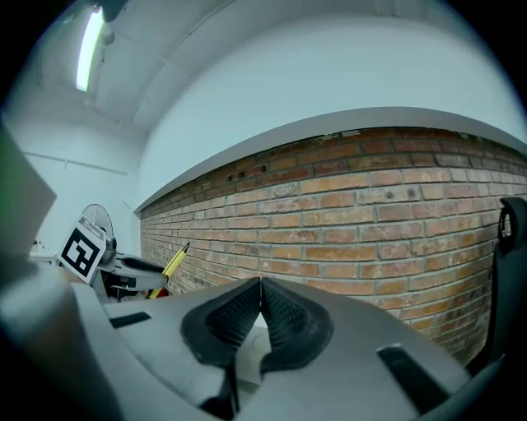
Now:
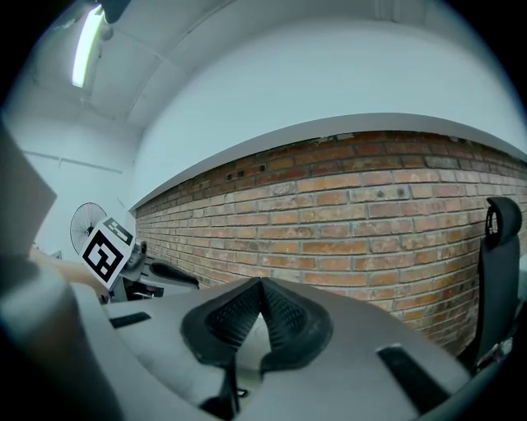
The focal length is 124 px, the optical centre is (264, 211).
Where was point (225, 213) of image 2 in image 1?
[225, 215]
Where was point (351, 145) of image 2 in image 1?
[357, 143]
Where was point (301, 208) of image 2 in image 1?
[305, 210]
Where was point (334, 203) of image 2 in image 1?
[340, 205]
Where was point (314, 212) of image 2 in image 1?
[318, 215]
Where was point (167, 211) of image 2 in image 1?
[170, 213]
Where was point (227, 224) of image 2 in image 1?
[228, 227]
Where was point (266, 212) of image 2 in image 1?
[267, 215]
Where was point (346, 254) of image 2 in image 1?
[352, 260]
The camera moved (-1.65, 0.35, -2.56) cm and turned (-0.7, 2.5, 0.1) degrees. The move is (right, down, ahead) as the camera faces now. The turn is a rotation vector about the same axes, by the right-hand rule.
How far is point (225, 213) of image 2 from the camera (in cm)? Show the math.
Same point in image 1: (225, 215)
Lens distortion: small
Corrected for the turn = (225, 215) rotated by (0.7, -2.5, -0.1) degrees = (219, 214)
Parallax in x = 219 - 225 = -6 px, too small to triangulate
Depth ≈ 60.7 cm
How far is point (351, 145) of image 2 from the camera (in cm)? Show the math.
Same point in image 1: (357, 143)
Lens distortion: too large to triangulate
Depth ≈ 37.7 cm
